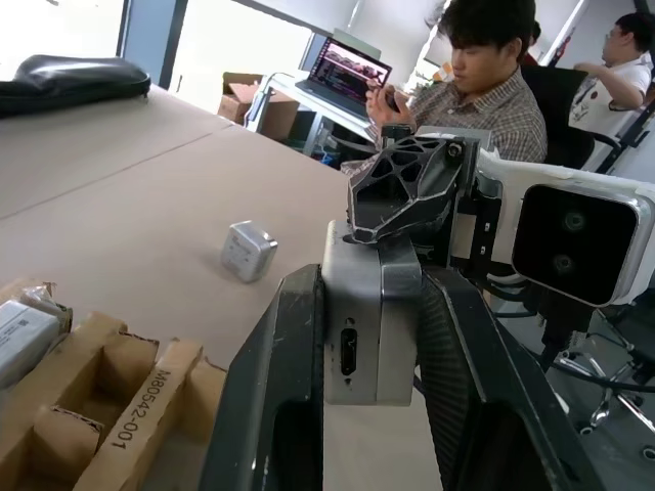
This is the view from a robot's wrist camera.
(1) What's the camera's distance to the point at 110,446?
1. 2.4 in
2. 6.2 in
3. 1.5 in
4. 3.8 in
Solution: 2.
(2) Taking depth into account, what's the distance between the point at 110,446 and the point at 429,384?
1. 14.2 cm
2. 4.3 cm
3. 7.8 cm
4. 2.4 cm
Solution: 1.
